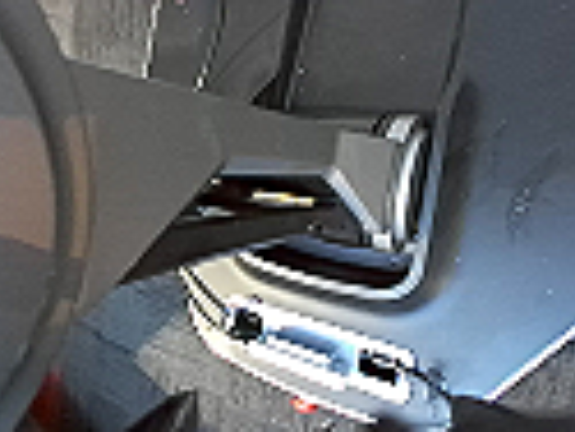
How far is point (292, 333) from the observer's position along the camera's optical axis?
472mm

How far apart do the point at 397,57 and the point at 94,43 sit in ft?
2.912

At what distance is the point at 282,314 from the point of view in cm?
47.4

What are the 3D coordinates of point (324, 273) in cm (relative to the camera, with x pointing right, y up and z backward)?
(4.0, -6.3, -44.5)

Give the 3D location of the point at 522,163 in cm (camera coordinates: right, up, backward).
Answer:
(22.0, 5.0, -39.5)

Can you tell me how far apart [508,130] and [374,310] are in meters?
0.220

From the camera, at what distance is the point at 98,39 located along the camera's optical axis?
102.3 cm

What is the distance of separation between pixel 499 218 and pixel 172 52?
481mm

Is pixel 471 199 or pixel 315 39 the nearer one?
pixel 471 199

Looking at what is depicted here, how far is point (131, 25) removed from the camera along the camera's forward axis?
0.968 m

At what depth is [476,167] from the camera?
41.1 centimetres

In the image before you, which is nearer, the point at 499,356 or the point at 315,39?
the point at 499,356

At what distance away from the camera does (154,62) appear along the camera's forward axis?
0.601m

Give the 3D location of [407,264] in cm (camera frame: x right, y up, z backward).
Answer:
(12.0, -4.9, -41.7)

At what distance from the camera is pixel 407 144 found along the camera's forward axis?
1.117 ft

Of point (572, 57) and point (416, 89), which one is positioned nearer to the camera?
point (572, 57)

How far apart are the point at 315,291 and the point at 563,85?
310 millimetres

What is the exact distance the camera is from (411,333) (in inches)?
16.82

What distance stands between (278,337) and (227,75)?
1.153ft

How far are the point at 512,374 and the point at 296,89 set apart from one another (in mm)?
395

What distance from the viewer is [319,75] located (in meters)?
0.526
